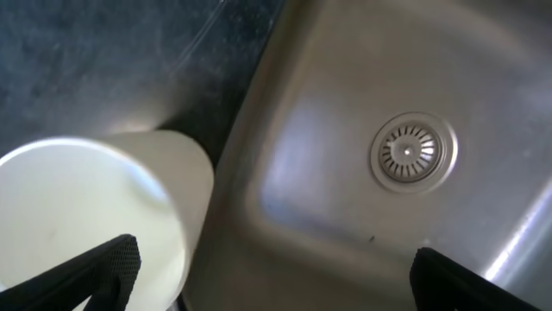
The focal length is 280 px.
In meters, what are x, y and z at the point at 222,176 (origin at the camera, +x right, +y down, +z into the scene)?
(-0.034, 0.012, 0.182)

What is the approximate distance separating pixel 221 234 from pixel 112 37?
13.8 cm

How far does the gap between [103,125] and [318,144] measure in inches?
5.27

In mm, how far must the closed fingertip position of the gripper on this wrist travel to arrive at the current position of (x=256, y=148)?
95

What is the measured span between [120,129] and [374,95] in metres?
0.159

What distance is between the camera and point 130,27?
158mm

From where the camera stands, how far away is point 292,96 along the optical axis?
0.175m

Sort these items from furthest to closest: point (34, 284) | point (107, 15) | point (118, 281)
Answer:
point (107, 15) > point (118, 281) > point (34, 284)

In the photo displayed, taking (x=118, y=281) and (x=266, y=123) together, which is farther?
(x=266, y=123)

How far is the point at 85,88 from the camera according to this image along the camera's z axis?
0.166 m

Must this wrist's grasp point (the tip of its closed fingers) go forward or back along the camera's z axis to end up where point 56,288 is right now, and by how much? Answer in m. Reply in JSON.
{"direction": "back", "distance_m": 0.034}

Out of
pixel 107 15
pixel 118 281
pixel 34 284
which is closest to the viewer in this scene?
pixel 34 284

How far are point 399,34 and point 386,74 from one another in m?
0.024

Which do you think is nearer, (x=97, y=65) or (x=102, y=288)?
(x=102, y=288)

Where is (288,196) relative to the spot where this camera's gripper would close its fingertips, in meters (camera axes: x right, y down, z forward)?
(0.009, -0.009, 0.094)

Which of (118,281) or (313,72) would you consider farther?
(313,72)

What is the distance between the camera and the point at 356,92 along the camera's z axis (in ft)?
0.577

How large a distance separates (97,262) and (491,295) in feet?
0.330

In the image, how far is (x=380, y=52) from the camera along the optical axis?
0.171 metres

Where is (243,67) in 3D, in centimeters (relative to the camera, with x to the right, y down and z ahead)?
(-1.8, -5.2, 16.4)

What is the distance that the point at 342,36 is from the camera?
0.551 feet

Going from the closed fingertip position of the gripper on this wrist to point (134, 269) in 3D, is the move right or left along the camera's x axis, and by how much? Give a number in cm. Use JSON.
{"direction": "left", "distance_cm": 4.9}

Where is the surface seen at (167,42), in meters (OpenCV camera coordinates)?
(-0.061, -0.066, 0.160)

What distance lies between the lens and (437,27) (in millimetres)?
168

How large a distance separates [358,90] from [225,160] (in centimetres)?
9.4

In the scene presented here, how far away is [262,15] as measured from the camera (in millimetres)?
157

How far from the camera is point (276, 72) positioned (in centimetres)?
17.0
